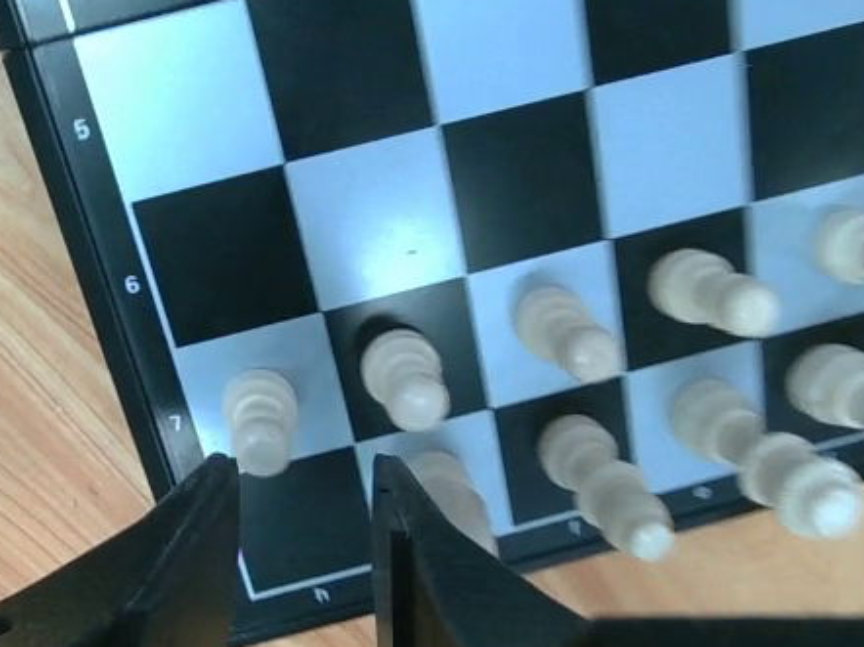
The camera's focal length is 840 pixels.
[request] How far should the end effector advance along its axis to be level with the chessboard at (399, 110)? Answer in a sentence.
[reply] Only counting the approach direction, the chessboard at (399, 110) is forward of the fingertip plane by 64 millimeters.
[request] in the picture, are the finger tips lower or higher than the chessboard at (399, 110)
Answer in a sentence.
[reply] In the picture, the finger tips appear lower than the chessboard at (399, 110).
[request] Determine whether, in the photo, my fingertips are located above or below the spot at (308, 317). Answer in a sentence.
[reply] In the photo, the fingertips are below the spot at (308, 317).
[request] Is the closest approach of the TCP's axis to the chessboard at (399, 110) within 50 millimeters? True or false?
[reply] true
